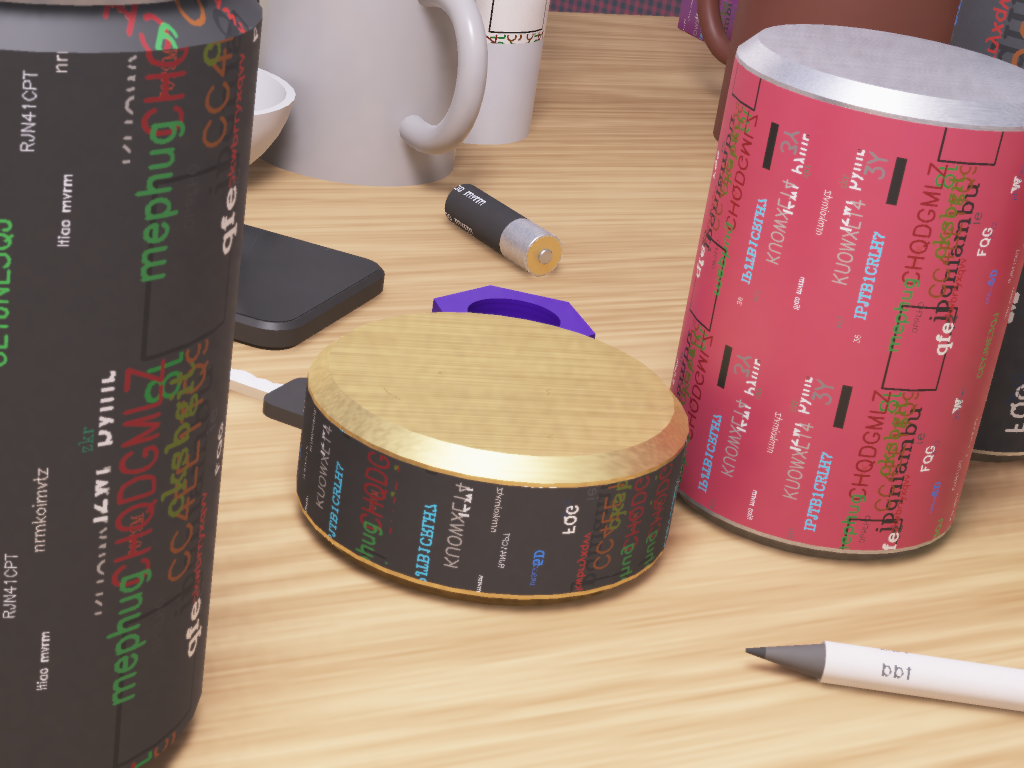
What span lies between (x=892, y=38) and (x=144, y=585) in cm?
23.7

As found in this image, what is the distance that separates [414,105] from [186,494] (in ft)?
1.170

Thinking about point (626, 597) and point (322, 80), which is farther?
point (322, 80)

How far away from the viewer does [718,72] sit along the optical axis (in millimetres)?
876

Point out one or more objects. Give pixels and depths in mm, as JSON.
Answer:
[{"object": "can", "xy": [850, 288], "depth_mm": 384}, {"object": "battery", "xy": [503, 230], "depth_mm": 568}]

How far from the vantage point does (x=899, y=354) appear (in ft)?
1.278

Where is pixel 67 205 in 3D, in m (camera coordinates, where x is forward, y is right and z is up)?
(0.243, -0.061, 0.024)

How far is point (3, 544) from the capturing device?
0.856 ft

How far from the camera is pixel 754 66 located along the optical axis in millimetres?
390

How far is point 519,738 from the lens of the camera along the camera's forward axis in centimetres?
32.9

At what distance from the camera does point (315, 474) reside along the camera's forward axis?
381mm

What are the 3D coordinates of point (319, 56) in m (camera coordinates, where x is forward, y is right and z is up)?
(0.608, -0.066, 0.112)

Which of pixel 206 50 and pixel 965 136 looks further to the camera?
pixel 965 136

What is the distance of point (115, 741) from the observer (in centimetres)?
28.8

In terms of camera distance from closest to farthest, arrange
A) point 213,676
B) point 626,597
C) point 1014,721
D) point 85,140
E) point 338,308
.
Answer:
1. point 85,140
2. point 213,676
3. point 1014,721
4. point 626,597
5. point 338,308

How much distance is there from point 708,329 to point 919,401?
0.165ft

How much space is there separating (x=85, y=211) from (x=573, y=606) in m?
0.166

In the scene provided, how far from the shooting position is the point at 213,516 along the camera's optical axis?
0.298 meters
